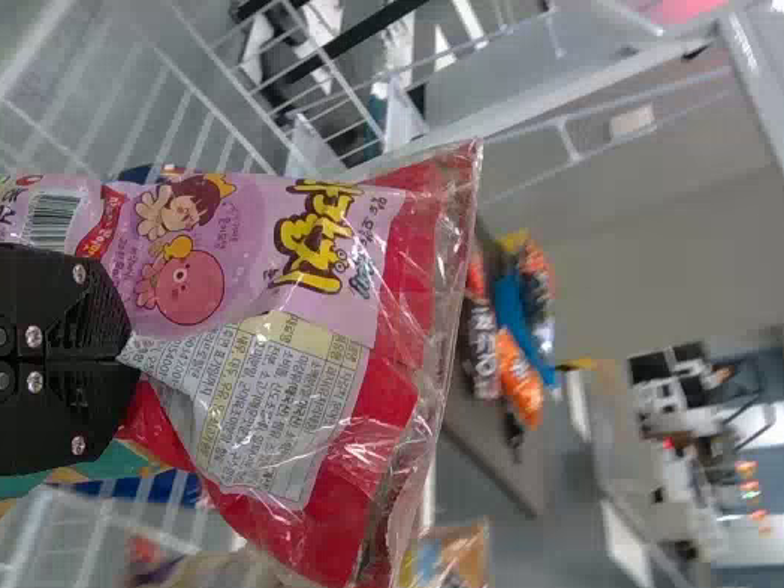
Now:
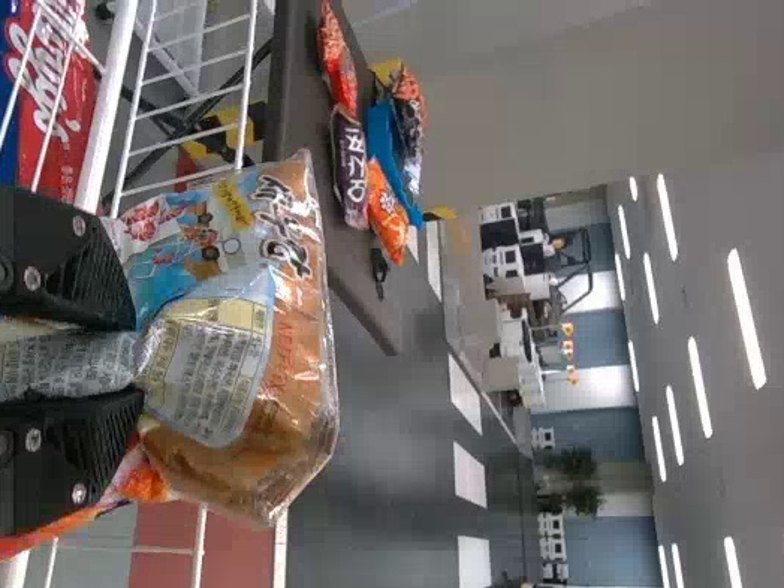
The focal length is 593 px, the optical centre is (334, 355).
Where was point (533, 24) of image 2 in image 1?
[655, 190]
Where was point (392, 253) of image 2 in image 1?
[526, 417]
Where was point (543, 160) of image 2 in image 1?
[684, 310]
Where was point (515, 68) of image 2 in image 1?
[641, 229]
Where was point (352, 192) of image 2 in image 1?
[481, 366]
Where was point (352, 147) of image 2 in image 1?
[480, 325]
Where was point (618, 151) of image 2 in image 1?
[770, 296]
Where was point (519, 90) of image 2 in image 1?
[649, 248]
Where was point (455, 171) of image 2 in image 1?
[589, 324]
